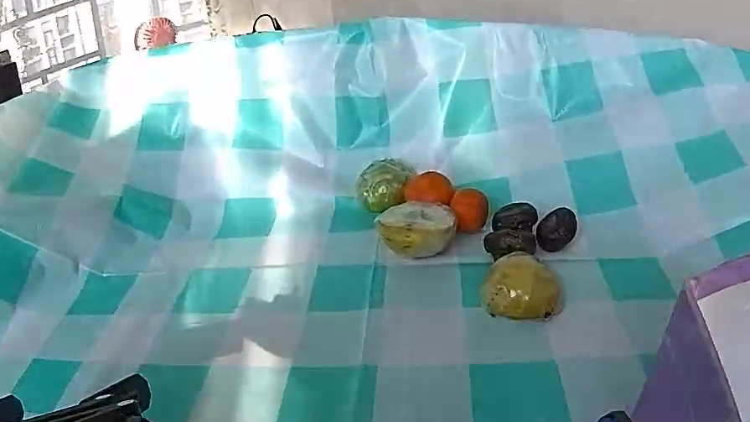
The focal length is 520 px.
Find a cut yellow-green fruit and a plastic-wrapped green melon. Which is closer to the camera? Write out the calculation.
Cut yellow-green fruit: at (415, 229), depth ≈ 38.9 cm
Plastic-wrapped green melon: at (382, 183), depth ≈ 46.9 cm
Comparison: 38.9 < 46.9
Closer to the camera: cut yellow-green fruit
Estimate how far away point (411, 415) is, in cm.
28.7
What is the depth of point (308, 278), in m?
0.406
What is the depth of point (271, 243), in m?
0.459
